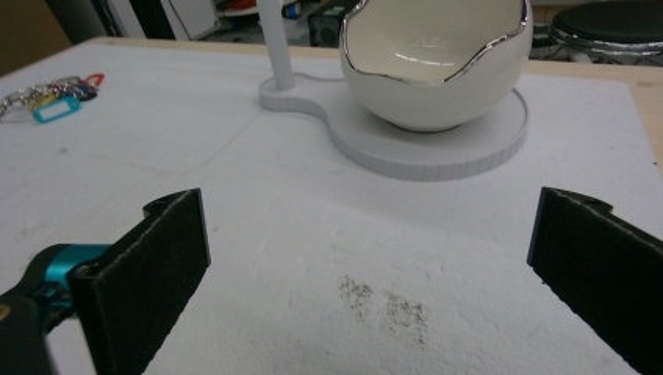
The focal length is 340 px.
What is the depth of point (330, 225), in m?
0.226
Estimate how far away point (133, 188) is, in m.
0.278
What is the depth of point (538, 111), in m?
0.295
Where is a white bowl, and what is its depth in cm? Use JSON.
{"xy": [435, 52], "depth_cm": 29.1}
